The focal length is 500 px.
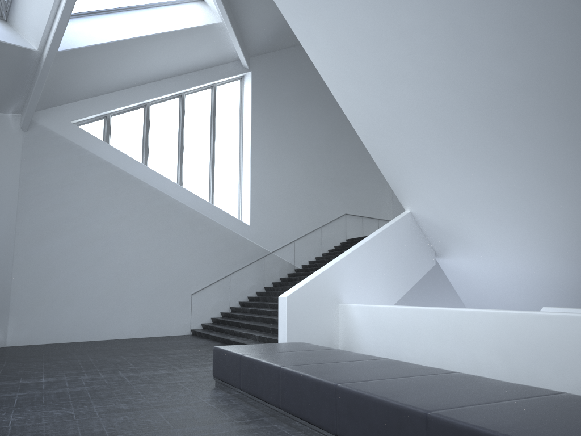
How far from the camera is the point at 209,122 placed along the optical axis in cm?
1815

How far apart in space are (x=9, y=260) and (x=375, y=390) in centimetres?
1161

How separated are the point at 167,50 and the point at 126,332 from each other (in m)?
8.48

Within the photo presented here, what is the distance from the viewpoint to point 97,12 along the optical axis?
44.7 ft

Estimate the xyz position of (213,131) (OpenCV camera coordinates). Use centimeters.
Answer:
(-277, -309, 1811)

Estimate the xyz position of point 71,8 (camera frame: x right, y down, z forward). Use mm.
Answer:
(-4817, -4604, 11081)

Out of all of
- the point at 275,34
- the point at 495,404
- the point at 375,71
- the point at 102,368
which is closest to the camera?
the point at 495,404

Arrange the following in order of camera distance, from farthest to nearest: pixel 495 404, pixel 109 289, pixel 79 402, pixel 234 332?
pixel 109 289, pixel 234 332, pixel 79 402, pixel 495 404

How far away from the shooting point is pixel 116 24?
13.8 m

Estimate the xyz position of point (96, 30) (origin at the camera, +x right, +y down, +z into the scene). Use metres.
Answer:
(-5.14, -4.97, 13.34)

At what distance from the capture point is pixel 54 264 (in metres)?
13.5

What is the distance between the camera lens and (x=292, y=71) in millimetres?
20437

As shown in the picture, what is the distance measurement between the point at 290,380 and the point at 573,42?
227 inches

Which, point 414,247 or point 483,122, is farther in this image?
point 414,247

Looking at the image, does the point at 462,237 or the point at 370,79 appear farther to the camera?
the point at 462,237

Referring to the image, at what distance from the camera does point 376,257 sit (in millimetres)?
13038

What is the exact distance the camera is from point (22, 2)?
11396 mm

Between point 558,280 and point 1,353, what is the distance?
508 inches

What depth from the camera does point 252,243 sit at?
713 inches

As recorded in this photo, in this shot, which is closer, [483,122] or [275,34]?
[483,122]

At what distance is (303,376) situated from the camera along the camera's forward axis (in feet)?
16.2

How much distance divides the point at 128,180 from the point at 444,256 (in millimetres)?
9984

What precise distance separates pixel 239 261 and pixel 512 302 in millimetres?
8855
